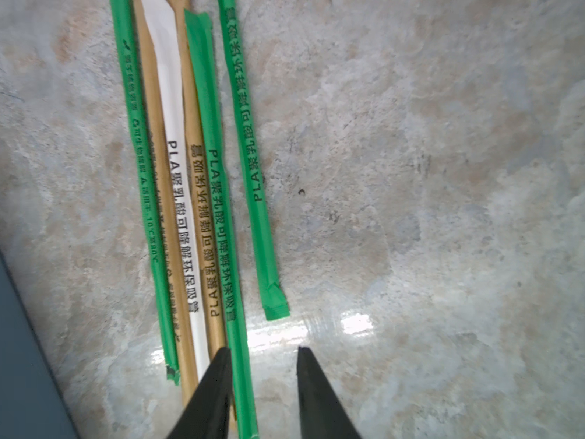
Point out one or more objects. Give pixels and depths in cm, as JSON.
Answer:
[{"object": "shorter-looking green straw", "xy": [256, 170], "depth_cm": 13.1}, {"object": "marble tabletop", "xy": [427, 189], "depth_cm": 13.6}]

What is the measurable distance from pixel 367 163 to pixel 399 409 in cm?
13.5

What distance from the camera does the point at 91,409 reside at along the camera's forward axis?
0.509ft

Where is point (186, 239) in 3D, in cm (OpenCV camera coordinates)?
(-6.0, 1.1, 13.6)

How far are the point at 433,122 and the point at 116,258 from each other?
0.630ft

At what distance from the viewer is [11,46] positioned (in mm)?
131

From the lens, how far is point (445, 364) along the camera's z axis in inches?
5.77

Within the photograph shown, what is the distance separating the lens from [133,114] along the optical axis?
0.129 meters

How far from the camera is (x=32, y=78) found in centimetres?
13.3

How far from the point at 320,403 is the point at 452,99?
0.460 ft

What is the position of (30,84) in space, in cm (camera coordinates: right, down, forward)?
(-15.3, -7.4, 13.3)

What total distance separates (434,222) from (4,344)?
249mm

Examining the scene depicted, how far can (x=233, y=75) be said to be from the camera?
129 mm

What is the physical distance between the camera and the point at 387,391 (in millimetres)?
149

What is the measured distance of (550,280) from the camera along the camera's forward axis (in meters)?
0.140
